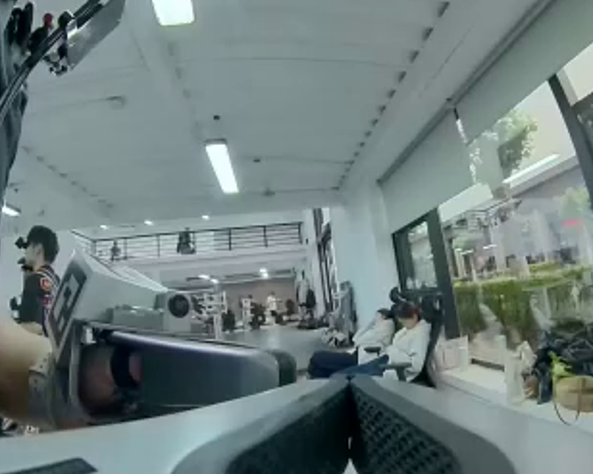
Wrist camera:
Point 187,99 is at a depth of 229.4 cm.
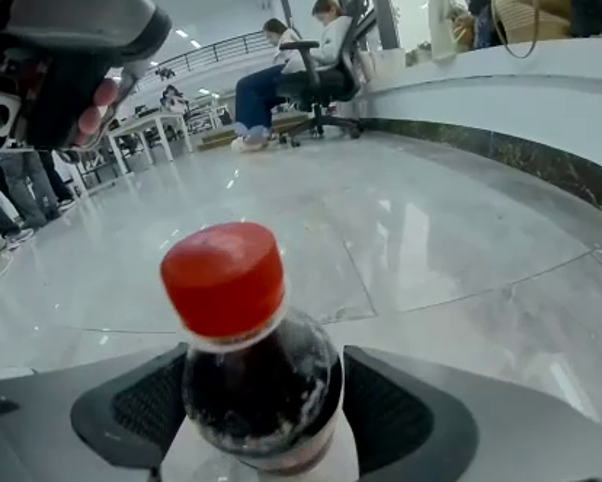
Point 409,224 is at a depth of 37.1 cm.
